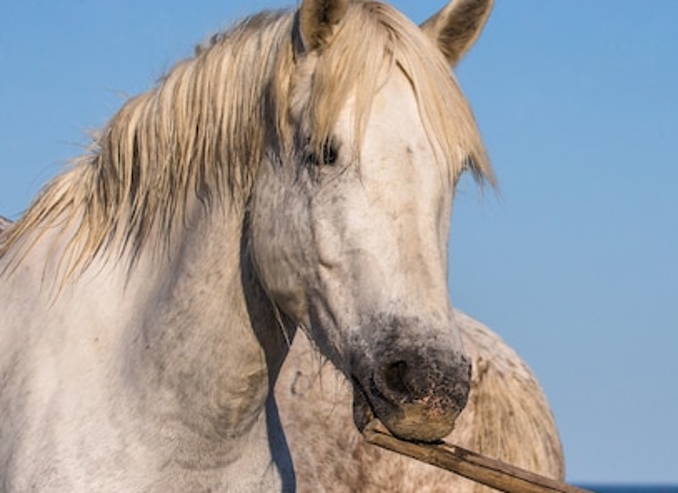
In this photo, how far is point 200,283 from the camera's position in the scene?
778cm

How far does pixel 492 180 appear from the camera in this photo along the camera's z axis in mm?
7557

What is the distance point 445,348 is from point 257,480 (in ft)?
4.94

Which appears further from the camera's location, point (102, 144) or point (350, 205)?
point (102, 144)

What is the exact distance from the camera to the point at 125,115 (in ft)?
26.9

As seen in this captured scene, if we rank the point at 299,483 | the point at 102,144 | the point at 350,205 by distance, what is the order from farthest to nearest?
the point at 299,483
the point at 102,144
the point at 350,205

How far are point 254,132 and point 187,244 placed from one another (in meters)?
0.41

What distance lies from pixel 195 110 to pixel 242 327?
527 millimetres

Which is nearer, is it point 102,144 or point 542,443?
point 102,144

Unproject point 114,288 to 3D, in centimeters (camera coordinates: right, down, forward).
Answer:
(-55, 10, 814)

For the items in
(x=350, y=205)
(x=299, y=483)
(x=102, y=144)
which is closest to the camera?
(x=350, y=205)

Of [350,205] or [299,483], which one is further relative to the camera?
[299,483]

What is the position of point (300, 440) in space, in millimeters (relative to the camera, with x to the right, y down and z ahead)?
(-121, 611, 10435)

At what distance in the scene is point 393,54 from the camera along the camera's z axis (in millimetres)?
7213

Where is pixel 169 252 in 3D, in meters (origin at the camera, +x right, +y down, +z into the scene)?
(-0.41, 0.01, 8.03)

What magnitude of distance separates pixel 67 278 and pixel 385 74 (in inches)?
54.5

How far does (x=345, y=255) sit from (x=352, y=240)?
0.13 ft

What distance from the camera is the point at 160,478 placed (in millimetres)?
7789

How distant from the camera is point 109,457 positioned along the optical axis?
772 cm

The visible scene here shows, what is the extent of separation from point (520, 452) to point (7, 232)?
2.20 meters

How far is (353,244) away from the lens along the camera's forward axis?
6969mm

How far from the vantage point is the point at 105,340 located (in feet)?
26.3

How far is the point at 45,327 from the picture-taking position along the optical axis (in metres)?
8.06
